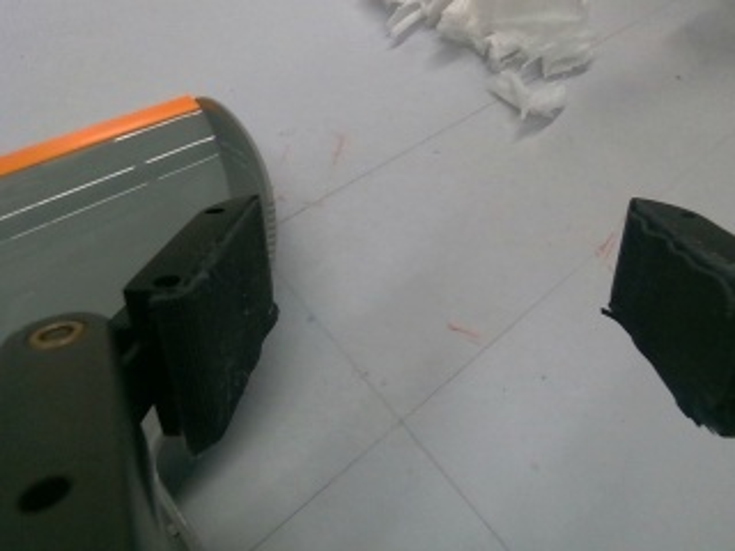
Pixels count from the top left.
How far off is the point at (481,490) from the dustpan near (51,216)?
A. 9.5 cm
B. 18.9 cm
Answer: B
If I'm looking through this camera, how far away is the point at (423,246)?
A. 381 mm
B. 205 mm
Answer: B
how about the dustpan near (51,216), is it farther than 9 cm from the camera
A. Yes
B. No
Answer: A
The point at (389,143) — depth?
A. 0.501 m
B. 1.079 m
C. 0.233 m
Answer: C
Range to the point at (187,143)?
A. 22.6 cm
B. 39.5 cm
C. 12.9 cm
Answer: A
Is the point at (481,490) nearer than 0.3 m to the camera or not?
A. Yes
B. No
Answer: A
